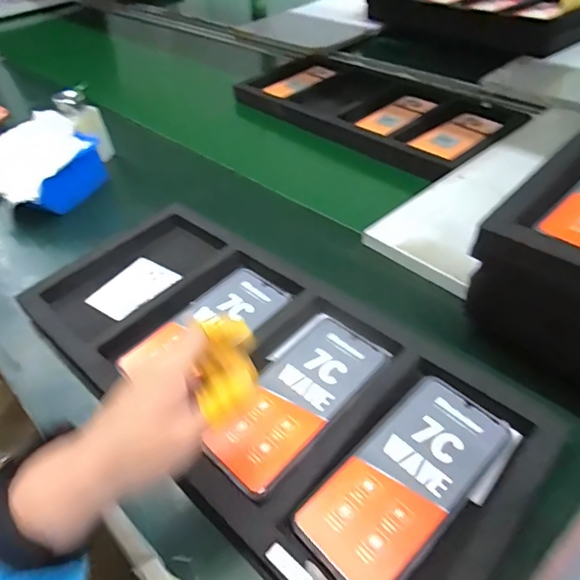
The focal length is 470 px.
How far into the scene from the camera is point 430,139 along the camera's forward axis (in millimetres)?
720

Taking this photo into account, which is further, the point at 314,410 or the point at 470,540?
the point at 314,410

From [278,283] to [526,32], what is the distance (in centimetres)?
85.0

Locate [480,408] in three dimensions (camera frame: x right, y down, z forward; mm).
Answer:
(150, 93, 369)

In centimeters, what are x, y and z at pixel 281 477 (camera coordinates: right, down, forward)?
(-0.6, 13.8, 34.7)

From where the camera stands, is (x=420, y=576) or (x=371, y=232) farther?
(x=371, y=232)

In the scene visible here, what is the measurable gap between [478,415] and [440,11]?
105.8 cm

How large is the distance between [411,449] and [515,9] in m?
1.035

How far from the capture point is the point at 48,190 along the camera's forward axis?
2.013 ft

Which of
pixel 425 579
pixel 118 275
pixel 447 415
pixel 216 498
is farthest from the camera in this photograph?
pixel 118 275

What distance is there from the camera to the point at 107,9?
1.614m

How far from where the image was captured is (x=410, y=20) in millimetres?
1137

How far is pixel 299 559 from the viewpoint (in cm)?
30.0

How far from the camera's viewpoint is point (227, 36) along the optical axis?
4.165 ft

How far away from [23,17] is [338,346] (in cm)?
170.4

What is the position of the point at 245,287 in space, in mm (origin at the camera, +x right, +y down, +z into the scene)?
(-46, -2, 486)

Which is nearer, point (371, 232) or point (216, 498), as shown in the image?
point (216, 498)

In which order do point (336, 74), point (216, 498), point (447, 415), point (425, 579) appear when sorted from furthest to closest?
point (336, 74) > point (447, 415) > point (216, 498) > point (425, 579)

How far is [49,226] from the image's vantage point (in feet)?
2.155

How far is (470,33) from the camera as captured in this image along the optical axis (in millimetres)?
1046

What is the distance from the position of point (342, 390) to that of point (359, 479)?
76 mm

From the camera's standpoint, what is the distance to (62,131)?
67.0 centimetres

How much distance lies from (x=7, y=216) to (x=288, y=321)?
1.542 feet
